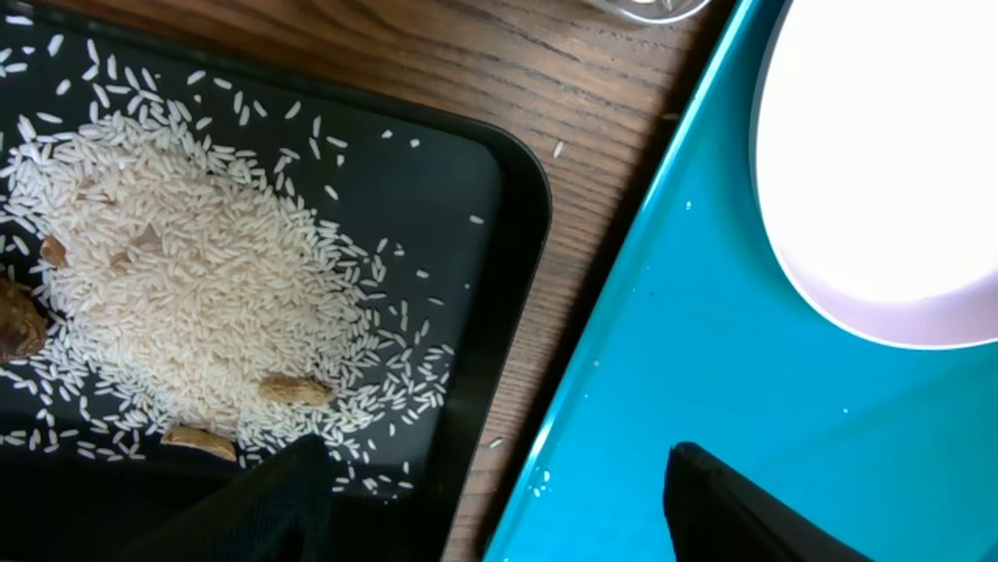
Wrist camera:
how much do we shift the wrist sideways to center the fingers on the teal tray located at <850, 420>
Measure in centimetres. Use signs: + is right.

+16.7

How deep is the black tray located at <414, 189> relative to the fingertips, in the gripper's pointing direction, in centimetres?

10.3

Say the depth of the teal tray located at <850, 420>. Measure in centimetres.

23.9

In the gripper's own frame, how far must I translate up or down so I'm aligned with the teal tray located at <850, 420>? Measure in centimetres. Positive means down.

+9.2

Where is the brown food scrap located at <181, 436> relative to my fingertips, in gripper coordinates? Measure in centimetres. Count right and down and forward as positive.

-12.9, +7.4, +8.5

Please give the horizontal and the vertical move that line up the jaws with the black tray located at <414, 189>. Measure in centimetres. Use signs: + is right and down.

-3.0, -2.3

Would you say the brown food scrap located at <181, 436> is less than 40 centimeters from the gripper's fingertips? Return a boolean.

true

